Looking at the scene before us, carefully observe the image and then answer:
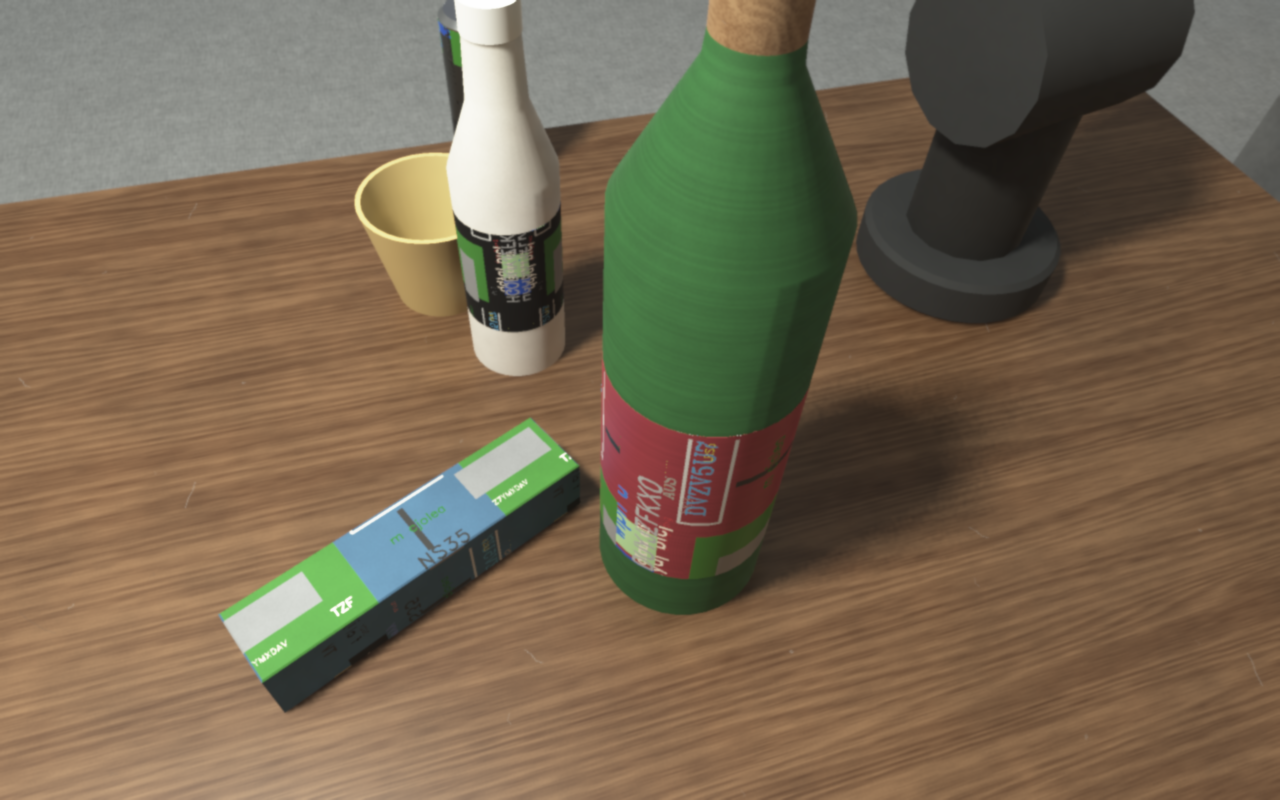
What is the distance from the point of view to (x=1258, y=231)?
2.232ft

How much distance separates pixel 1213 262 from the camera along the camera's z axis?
0.654 meters

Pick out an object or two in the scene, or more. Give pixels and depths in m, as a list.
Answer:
- box [401,563]: 0.422 m

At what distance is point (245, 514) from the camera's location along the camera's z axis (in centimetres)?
48.0

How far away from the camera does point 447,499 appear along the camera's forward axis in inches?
17.58

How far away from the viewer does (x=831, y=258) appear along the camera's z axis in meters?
0.282

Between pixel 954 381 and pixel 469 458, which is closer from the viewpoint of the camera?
pixel 469 458

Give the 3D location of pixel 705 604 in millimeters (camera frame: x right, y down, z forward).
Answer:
(34, 106, 448)

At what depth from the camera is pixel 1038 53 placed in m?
0.449

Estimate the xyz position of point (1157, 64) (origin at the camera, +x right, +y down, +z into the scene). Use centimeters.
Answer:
(29.4, -19.0, 49.2)

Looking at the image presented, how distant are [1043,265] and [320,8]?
221.1cm

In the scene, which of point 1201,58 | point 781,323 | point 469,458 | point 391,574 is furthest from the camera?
point 1201,58

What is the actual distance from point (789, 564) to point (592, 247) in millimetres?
282

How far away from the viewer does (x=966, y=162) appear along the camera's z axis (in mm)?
542

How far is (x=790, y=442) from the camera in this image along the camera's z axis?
37.2cm

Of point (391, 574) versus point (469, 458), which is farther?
point (469, 458)

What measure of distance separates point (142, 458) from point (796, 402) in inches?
15.15

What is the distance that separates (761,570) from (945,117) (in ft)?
0.957
